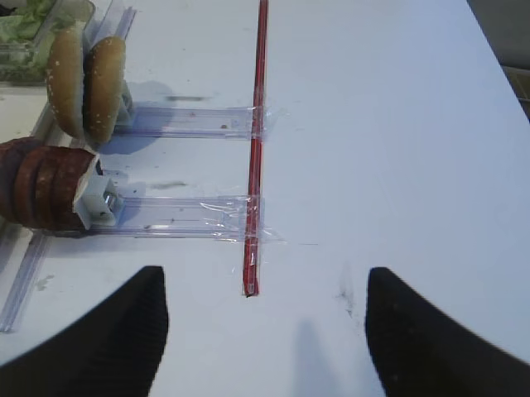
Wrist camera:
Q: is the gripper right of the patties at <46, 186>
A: yep
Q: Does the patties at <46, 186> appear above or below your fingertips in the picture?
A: The patties at <46, 186> appears above the fingertips in the picture.
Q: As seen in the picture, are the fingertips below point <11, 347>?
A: Nope.
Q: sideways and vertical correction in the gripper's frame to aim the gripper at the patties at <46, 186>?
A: The in-plane displacement from the gripper axis to the patties at <46, 186> amounts to 15.2 centimetres left and 3.0 centimetres down.
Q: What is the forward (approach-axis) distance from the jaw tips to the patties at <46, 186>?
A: Along the gripper's pointing direction, the patties at <46, 186> lies ahead of the fingertips by 16.5 centimetres.
